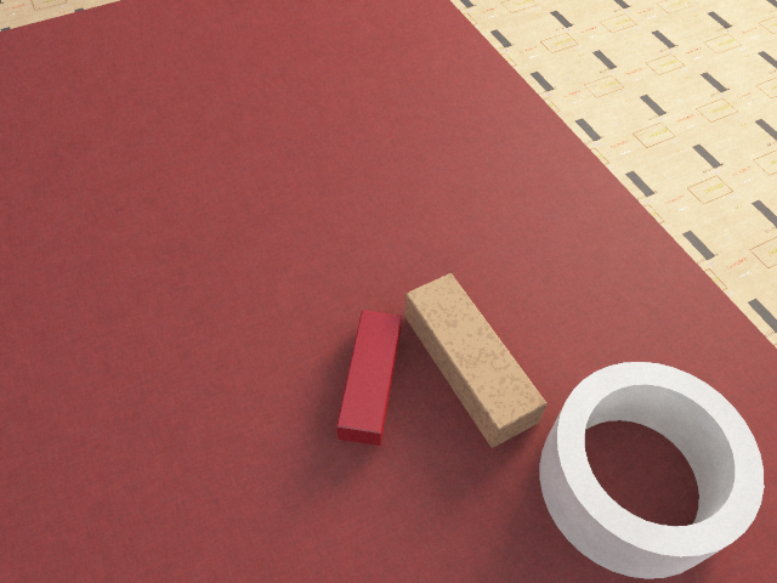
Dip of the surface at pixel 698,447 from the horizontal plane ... 90°
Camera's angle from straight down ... 34°
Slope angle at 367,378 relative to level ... 0°
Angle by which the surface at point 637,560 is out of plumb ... 0°
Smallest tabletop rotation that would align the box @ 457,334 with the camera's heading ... 30°
